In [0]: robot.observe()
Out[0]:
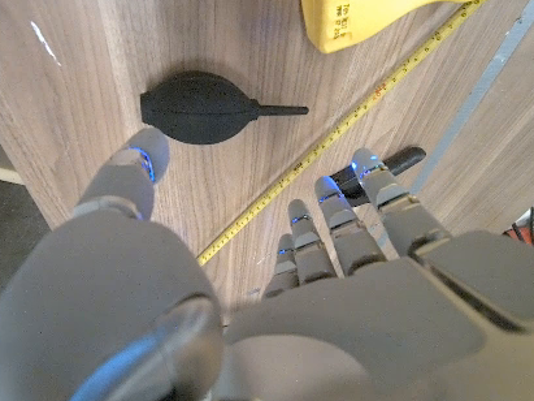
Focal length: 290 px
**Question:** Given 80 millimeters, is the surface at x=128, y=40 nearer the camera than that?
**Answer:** No.

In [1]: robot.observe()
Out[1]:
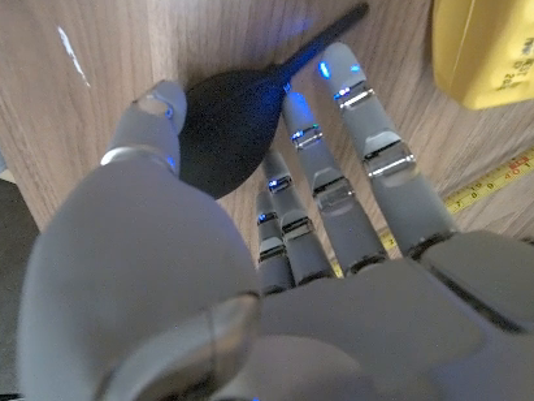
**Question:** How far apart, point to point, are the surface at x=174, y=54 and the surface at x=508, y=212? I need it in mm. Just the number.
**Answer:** 273

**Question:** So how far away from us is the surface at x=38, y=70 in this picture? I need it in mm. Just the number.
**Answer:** 152

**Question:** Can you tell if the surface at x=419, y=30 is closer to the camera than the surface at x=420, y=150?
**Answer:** Yes.

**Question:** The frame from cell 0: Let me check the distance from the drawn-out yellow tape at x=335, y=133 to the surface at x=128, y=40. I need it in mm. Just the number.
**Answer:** 198

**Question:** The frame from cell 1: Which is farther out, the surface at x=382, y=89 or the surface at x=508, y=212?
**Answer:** surface at x=508, y=212

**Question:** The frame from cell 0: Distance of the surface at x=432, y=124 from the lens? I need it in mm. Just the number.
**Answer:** 343

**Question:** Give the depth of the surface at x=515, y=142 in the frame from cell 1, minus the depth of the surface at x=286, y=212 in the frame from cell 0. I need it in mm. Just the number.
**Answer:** -185

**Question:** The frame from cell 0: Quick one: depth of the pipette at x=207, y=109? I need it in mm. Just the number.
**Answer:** 220

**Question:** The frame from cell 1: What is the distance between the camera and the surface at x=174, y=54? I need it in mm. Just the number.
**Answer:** 154

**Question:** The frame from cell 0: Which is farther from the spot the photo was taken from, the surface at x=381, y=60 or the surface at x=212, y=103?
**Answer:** surface at x=381, y=60

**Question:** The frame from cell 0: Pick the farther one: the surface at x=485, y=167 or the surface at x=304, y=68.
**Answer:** surface at x=485, y=167

